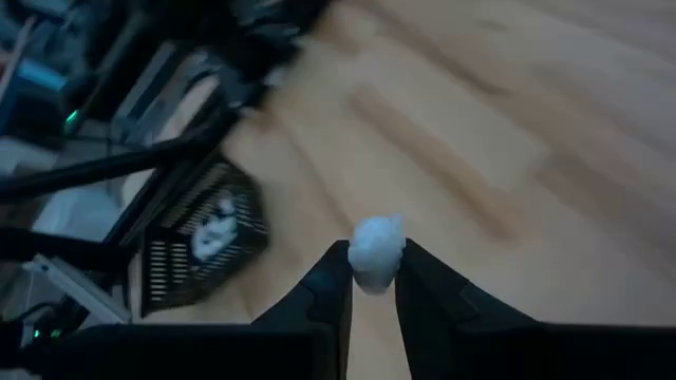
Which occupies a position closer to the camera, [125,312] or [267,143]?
[267,143]

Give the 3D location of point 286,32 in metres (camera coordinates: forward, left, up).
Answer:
(0.394, 0.062, 0.186)

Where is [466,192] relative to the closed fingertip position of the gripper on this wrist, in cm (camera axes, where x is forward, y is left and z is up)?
(12.1, -7.4, 1.9)

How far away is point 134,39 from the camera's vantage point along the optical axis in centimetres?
68.2

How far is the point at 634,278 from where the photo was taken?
0.542 ft

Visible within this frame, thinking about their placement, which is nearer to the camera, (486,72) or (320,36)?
(486,72)

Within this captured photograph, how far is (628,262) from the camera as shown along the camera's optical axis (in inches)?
6.62

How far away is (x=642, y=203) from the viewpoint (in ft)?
0.56

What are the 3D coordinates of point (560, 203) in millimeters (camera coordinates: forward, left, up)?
(194, -126, -6)

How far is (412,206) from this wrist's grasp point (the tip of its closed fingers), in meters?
0.15

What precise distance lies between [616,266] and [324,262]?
0.17 metres

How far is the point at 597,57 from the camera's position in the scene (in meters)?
0.21

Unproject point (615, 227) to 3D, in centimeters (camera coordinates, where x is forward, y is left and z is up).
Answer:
(17.6, -14.3, -1.8)

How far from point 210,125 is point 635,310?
438mm

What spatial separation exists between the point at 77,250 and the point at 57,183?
0.12 meters

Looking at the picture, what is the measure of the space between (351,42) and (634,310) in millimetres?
314

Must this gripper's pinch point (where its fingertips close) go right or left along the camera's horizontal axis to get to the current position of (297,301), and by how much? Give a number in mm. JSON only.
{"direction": "left", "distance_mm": 19}

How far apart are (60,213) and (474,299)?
2070mm

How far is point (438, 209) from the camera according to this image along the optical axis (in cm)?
23.9

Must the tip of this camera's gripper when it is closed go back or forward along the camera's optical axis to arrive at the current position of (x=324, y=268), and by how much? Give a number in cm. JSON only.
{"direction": "back", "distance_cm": 2.8}

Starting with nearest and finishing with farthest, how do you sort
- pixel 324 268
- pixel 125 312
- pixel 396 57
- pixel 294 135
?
pixel 324 268 → pixel 396 57 → pixel 294 135 → pixel 125 312

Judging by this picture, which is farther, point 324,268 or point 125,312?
point 125,312

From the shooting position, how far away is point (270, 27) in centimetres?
39.6

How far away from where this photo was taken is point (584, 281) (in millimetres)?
176

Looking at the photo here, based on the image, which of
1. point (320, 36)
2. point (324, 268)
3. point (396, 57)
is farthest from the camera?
point (320, 36)

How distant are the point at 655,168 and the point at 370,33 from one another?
259mm

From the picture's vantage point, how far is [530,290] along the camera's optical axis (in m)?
0.19
